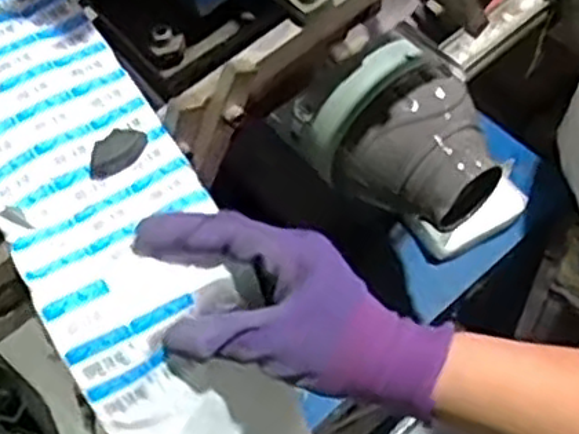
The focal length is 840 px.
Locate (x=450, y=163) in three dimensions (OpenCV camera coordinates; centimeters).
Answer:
(14.1, -4.7, 72.9)

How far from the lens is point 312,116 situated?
75.6 centimetres

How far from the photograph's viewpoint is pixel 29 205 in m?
0.479

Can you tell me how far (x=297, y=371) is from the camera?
44.5 centimetres

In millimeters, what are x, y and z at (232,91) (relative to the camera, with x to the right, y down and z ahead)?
(-35, -78, 518)

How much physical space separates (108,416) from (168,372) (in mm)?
39

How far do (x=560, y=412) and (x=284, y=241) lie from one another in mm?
168

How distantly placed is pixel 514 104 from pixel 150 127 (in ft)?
3.197

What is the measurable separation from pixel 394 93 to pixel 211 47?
0.688 feet

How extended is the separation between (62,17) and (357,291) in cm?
26.7

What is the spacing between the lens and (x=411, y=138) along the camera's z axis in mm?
732

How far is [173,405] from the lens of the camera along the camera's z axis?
0.476 meters

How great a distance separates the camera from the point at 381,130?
708mm

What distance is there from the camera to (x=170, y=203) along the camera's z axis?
0.473 meters

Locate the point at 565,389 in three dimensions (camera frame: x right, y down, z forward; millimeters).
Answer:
(144, 89, 440)

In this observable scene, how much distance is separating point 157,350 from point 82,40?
0.212 meters

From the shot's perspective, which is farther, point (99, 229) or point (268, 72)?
point (268, 72)

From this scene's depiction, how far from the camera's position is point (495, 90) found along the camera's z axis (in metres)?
1.346

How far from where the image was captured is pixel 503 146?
103.1cm
